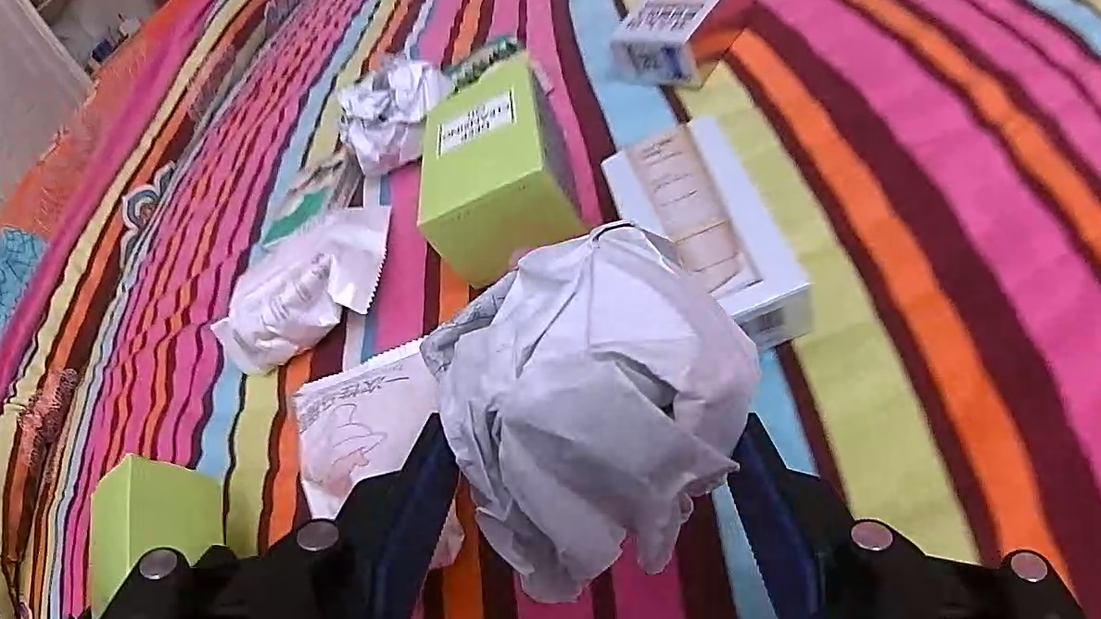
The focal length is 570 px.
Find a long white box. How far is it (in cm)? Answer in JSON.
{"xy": [726, 227], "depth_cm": 17.5}
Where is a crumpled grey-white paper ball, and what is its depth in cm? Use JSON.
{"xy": [596, 385], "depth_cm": 8.4}
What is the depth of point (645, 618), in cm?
14.3
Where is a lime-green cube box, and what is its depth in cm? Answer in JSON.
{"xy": [489, 176], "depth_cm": 20.9}
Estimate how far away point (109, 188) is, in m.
0.505
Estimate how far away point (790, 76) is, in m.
0.252
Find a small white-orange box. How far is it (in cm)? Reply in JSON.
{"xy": [679, 28], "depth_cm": 25.7}
